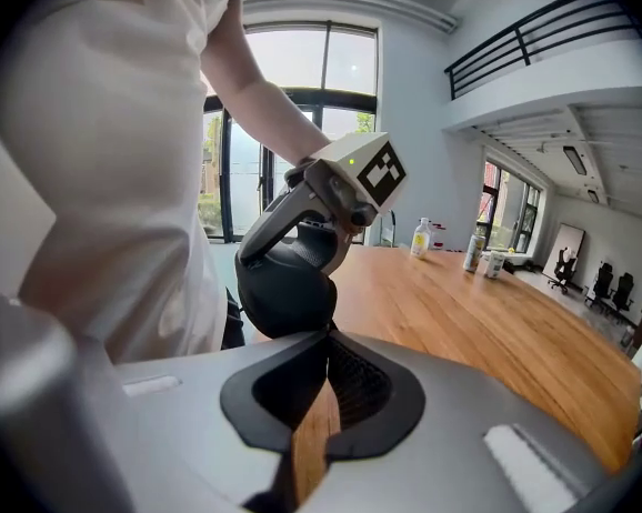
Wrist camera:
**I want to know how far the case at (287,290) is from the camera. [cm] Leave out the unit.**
12.3

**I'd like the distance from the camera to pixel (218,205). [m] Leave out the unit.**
2.849

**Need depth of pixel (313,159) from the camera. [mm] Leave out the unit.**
170

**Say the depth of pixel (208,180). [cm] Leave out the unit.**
267.5

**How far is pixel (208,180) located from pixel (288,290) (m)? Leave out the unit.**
3.607

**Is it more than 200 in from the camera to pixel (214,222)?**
No.

